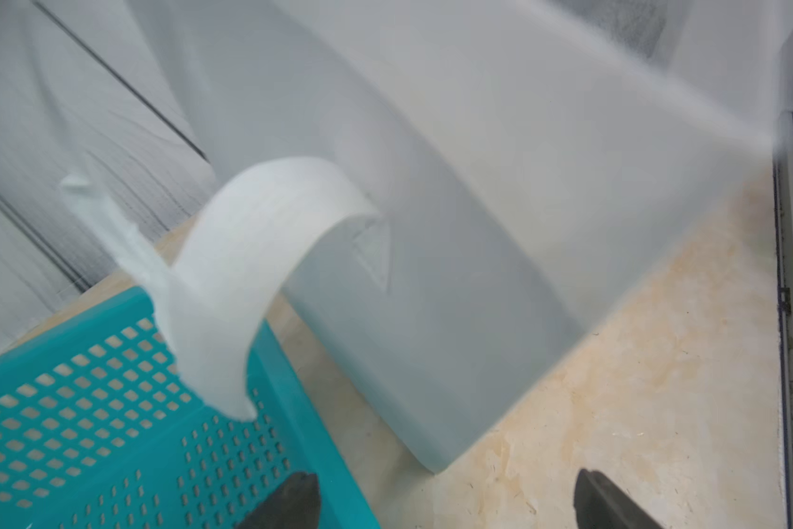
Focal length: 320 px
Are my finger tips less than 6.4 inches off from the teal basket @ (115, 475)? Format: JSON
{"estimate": false}
